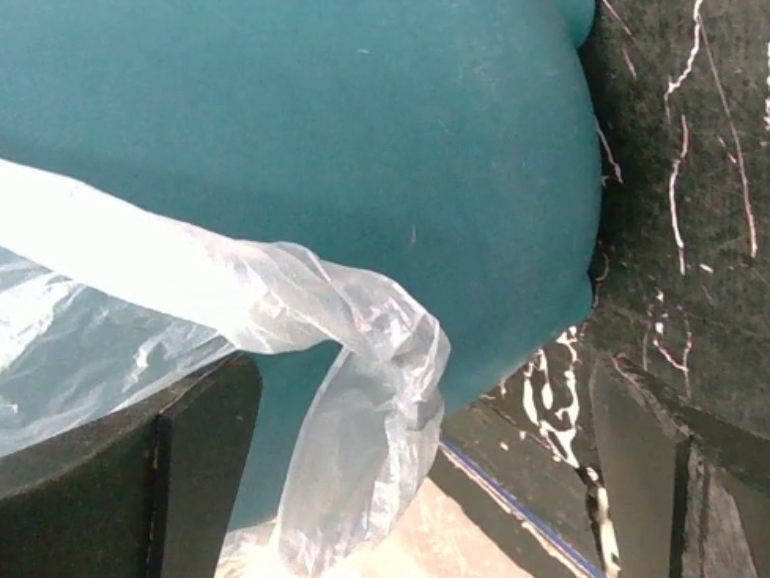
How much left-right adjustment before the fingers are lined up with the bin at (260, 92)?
Left by 3.5 centimetres
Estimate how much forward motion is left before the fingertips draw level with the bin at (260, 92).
~4.9 centimetres
